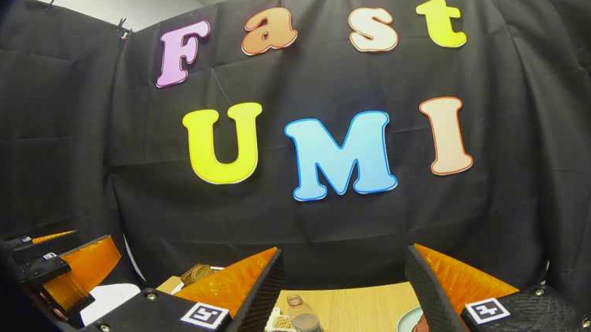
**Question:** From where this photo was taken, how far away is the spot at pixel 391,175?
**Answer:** About 0.776 m.

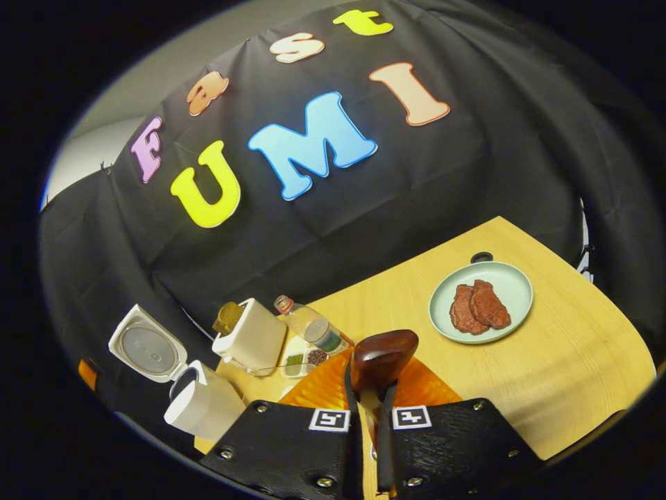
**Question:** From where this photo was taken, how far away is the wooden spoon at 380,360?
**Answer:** About 0.082 m.

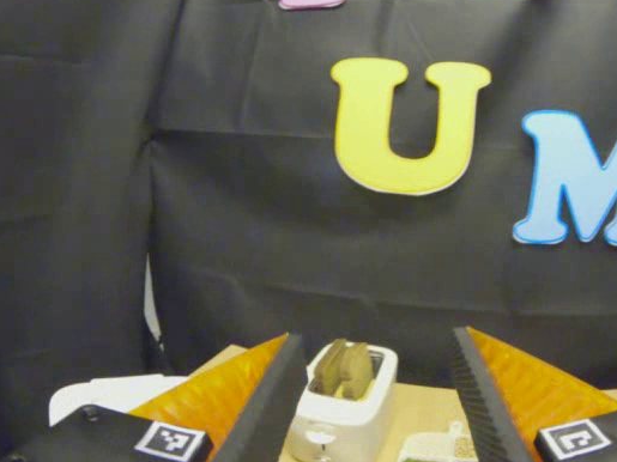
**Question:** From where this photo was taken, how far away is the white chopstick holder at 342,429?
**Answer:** About 0.476 m.

